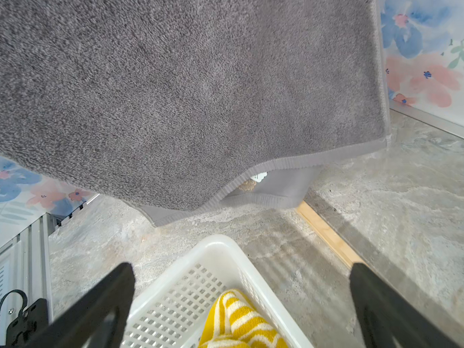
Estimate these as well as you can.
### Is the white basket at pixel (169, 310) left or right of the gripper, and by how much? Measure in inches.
3.8 in to the left, more or less.

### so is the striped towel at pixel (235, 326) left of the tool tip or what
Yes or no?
yes

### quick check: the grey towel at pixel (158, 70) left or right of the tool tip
Left, as far as I can tell.

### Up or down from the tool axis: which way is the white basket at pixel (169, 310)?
In the gripper frame, the vertical direction toward the white basket at pixel (169, 310) is down.

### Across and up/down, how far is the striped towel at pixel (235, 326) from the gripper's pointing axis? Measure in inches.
Shift 0.5 in to the left and 7.9 in down.

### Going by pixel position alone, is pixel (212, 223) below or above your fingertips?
In the shot, pixel (212, 223) is above the fingertips.

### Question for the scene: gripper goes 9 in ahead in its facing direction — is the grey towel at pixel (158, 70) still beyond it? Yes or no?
no

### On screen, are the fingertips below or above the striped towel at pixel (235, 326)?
The fingertips appear above the striped towel at pixel (235, 326) in the shot.

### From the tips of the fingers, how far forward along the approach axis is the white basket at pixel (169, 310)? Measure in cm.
Around 10.8 cm to go.

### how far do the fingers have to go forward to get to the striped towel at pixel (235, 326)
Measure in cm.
About 8.3 cm.

